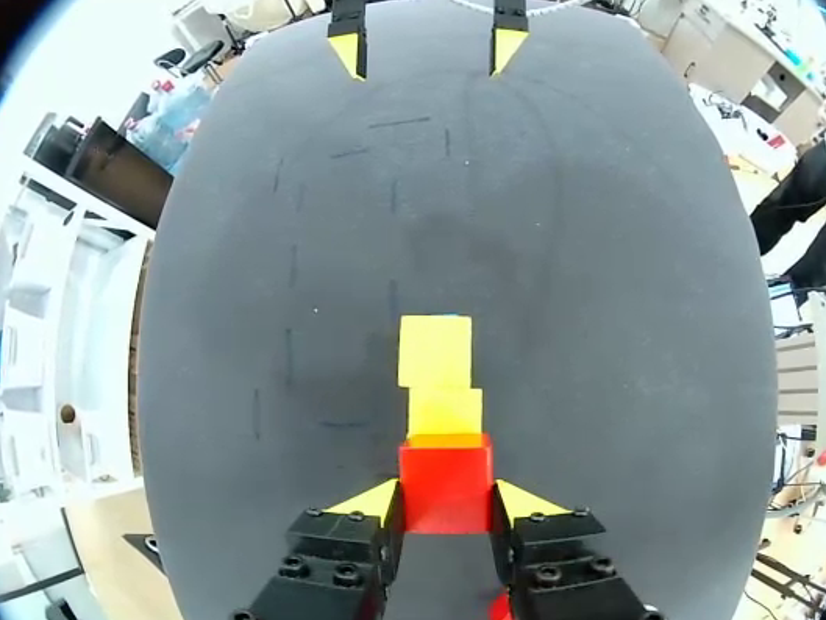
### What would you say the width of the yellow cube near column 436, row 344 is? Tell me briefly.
Roughly 2.9 centimetres.

